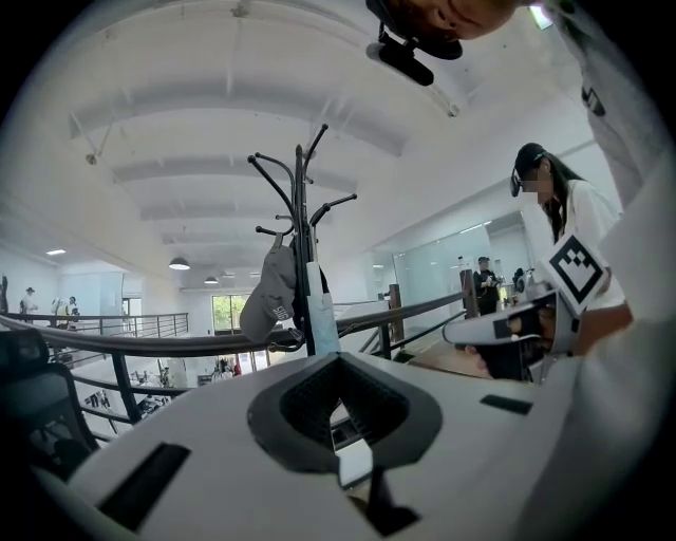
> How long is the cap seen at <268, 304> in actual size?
25.4cm
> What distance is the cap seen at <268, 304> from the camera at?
36.0cm
